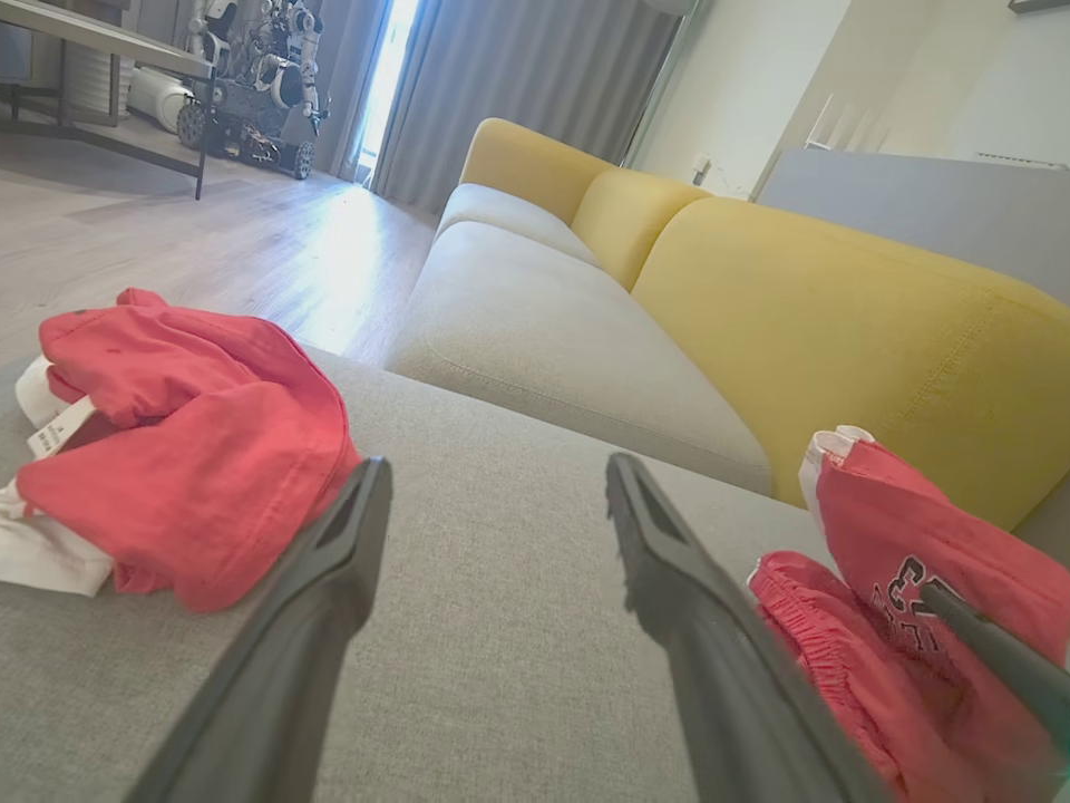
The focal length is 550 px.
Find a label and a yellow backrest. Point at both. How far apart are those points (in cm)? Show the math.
Label: pixel (46, 442), depth: about 22.5 cm
Yellow backrest: pixel (844, 327), depth: about 79.1 cm
Difference across the image: about 71.9 cm
Depth difference = 79.1 - 22.5 = 56.6 cm
Distance = sqrt(difference across the image^2 + depth difference^2) = sqrt(71.9^2 + 56.6^2) = 91.5 cm
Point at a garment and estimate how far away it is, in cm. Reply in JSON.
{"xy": [190, 494], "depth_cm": 21.3}
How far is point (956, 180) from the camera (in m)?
1.058
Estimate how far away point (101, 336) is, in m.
0.261
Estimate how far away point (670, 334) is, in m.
1.330
